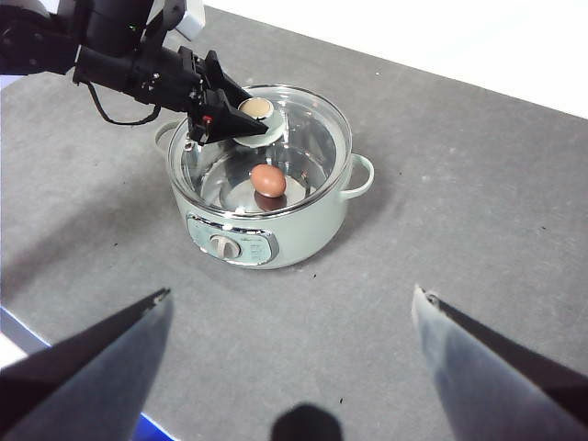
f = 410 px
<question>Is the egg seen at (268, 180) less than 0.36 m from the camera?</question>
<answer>No.</answer>
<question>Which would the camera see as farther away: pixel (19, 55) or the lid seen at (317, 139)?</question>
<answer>The lid seen at (317, 139).</answer>
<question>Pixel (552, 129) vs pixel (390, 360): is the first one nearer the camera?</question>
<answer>No.</answer>
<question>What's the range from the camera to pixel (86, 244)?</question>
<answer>0.612 m.</answer>
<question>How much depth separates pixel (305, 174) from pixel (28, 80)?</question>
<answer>0.219 m.</answer>
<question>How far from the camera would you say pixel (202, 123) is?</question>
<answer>0.463 m.</answer>
